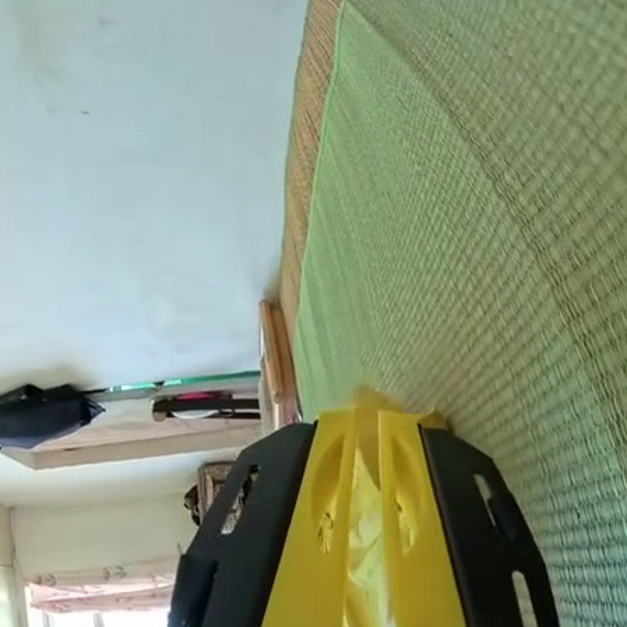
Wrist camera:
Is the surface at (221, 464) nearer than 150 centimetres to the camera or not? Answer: nope
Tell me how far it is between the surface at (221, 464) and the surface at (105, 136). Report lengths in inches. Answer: 117 inches
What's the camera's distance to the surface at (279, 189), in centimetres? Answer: 118 centimetres
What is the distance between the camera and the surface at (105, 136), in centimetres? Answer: 92 centimetres
